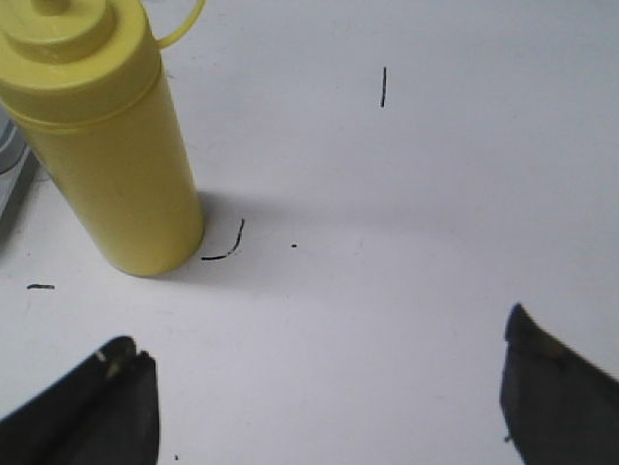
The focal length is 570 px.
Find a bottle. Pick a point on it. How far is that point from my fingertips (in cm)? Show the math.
Where the fingertips would meet: pixel (329, 373), depth ≈ 11.7 cm
Bottle: pixel (66, 45), depth ≈ 19.4 cm
Ahead = object depth − fingertip depth = 19.4 − 11.7 = 7.7 cm
Right of the fingertips ≈ -8.7 cm
Down from the fingertips ≈ -9.0 cm
Distance = √(ahead² + right² + down²) = √(7.7² + (-8.7)² + (-9.0)²) = 14.7 cm
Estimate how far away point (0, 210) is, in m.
0.331
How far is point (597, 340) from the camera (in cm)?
32.9
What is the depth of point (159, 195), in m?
0.271
